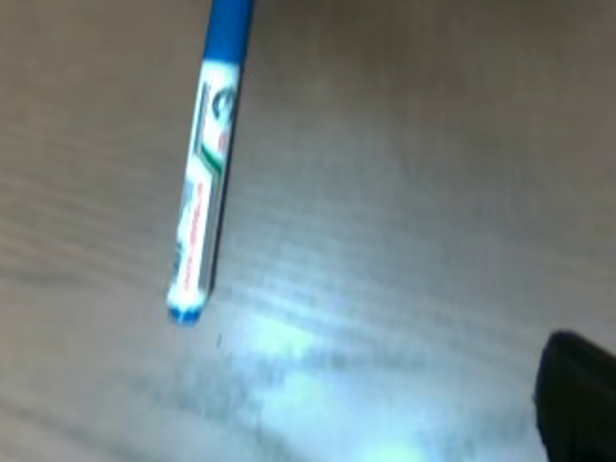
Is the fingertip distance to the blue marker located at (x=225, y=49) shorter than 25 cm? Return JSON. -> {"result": true}
